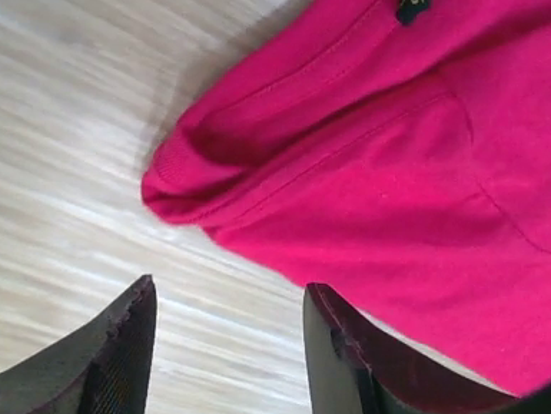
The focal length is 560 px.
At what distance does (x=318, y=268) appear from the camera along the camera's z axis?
0.714 feet

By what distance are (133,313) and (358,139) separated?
0.102 meters

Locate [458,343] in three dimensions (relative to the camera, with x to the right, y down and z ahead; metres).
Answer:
(0.084, 0.062, 0.260)

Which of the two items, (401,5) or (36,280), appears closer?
(401,5)

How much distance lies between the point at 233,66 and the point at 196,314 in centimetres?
11.0

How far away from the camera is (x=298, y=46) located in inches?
6.54

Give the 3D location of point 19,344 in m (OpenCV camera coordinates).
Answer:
(-0.107, 0.057, 0.227)

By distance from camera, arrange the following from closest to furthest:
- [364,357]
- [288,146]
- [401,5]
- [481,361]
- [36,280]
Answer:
[364,357] < [401,5] < [288,146] < [36,280] < [481,361]

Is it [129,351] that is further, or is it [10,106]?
[10,106]

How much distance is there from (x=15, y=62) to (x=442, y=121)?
134mm

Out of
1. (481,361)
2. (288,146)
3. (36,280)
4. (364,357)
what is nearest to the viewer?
(364,357)

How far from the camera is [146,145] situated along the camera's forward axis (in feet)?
0.595

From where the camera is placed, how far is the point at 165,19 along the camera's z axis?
158mm

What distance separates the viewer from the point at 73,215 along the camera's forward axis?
19.3 cm

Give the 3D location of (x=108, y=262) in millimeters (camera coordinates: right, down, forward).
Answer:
(-63, 21, 208)

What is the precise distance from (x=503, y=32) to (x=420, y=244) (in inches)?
3.20

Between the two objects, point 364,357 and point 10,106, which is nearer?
point 364,357

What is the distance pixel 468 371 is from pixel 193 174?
0.180 m

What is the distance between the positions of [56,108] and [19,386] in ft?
0.365

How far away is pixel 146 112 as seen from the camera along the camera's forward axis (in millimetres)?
174

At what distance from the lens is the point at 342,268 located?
21.9 centimetres

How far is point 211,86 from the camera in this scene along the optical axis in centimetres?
17.3

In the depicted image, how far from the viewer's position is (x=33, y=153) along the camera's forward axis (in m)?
0.176
